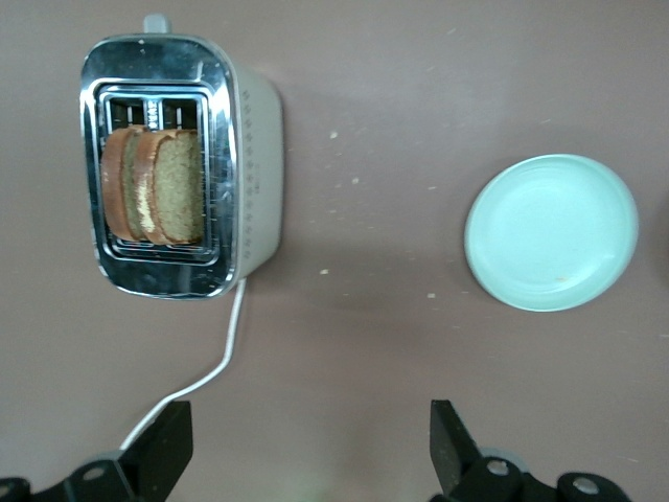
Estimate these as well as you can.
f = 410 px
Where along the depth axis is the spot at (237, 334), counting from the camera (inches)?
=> 23.8
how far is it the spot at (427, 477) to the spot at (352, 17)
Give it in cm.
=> 65.7
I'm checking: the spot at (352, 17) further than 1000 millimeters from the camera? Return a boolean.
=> false
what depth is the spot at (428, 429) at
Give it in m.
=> 0.602
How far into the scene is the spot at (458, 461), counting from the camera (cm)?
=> 11.4
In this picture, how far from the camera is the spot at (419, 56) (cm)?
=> 49.3
